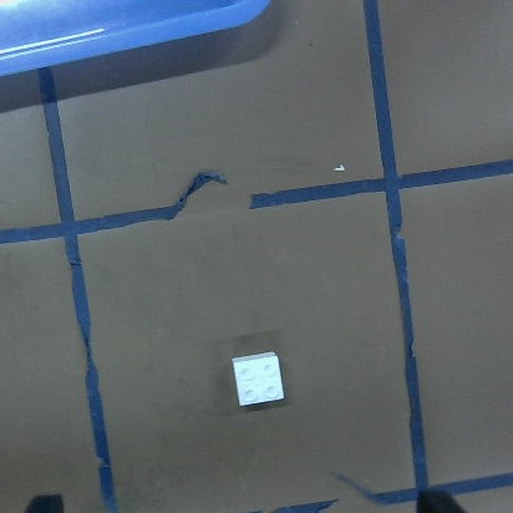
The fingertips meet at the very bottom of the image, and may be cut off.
how far is the white block in front of gripper along the direction its pointing
(Unit: centimeters) Roughly is fine. -> 25
Q: lateral offset of the white block from the end effector's fingertips. (Unit: centimeters) Roughly is fine. Count right as positive. -> 3
